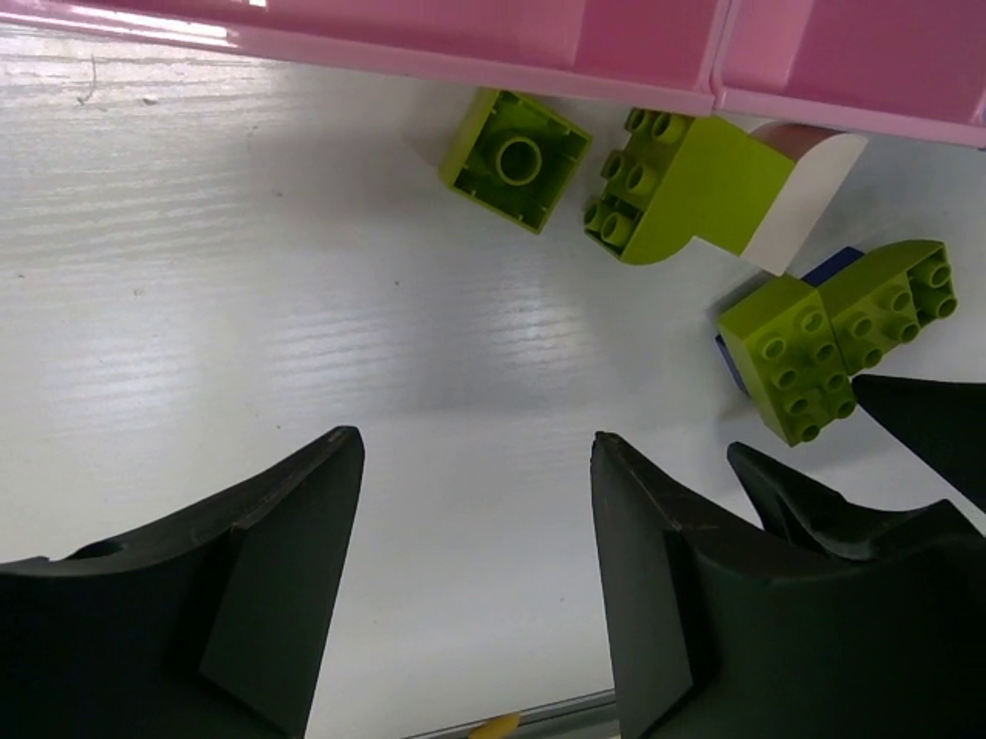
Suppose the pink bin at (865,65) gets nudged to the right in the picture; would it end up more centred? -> no
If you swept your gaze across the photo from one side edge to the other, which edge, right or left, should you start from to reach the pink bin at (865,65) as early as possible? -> right
